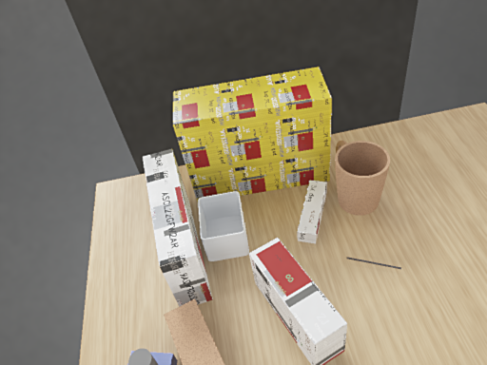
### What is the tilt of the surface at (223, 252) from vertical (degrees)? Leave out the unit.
0

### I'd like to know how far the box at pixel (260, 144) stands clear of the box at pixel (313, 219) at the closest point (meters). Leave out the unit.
0.012

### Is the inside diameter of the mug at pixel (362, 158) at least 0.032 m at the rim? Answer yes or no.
yes

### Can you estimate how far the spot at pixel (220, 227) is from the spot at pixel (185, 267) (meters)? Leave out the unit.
0.161

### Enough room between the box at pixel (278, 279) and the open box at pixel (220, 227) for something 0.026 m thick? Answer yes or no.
yes

